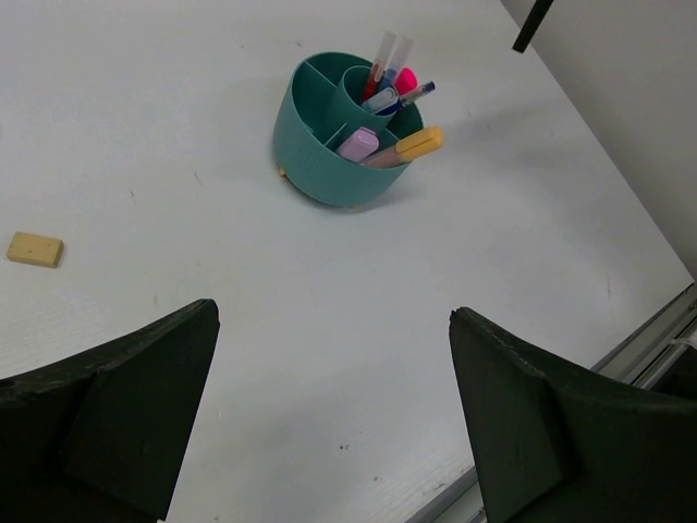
Straight-line distance, gripper fingertips to the pink-capped highlighter at pixel (362, 144)? In m, please. A rough figure will do. Use a full sentence.
=> The straight-line distance between the gripper tips and the pink-capped highlighter at pixel (362, 144) is 0.24 metres.
Tell me the gap between the fingertips and the small tan rectangular eraser at pixel (33, 250). In m, please. A rough figure will do. Use a full sentence.
=> From the end effector fingertips to the small tan rectangular eraser at pixel (33, 250) it is 0.31 metres.
